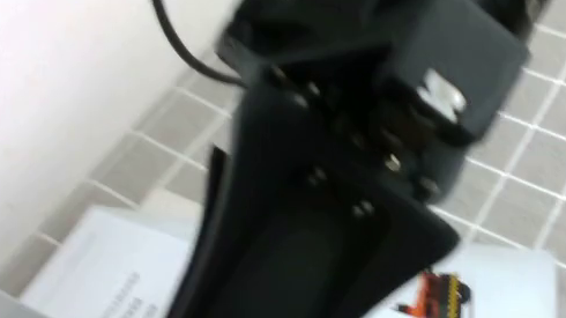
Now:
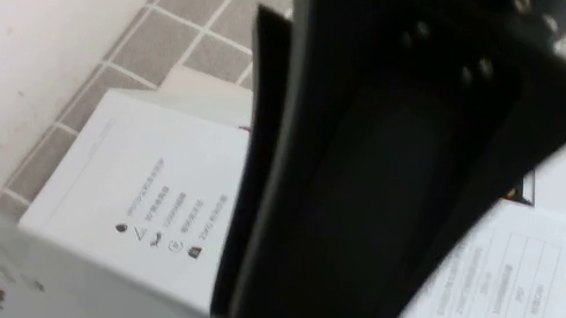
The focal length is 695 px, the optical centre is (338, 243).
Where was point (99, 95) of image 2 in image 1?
[83, 210]
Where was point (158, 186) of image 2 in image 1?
[131, 298]
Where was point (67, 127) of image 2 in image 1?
[49, 238]
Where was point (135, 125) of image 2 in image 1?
[114, 240]
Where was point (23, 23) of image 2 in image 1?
[23, 148]
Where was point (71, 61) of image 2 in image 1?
[61, 181]
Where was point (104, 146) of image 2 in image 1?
[83, 258]
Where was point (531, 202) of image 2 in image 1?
out of view
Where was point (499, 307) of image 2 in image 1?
out of view
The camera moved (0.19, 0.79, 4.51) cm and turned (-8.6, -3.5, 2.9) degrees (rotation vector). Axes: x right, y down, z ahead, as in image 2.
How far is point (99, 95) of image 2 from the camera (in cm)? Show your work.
Same point in image 1: (83, 210)
Lens distortion: small
Corrected for the turn = (83, 210) rotated by (8.6, 3.5, -2.9) degrees = (122, 118)
Shift in x = 122 - 99 = 23 px
Pixels from centre = 122 - 338 = -216 px
Depth = (focal length · move right - pixels from centre · move ahead) / shift = (695 · 0.19 - (-216) · 4.51) / 23 = (132.05 - (-974.16)) / 23 = 1106.21 / 23 = 48.1 cm
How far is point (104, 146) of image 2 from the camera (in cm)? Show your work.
Same point in image 1: (83, 258)
Lens distortion: small
Corrected for the turn = (83, 258) rotated by (8.6, 3.5, -2.9) degrees = (127, 166)
Shift in x = 127 - 104 = 23 px
Pixels from centre = 127 - 338 = -211 px
Depth = (focal length · move right - pixels from centre · move ahead) / shift = (695 · 0.19 - (-211) · 4.51) / 23 = (132.05 - (-951.61)) / 23 = 1083.66 / 23 = 47.1 cm
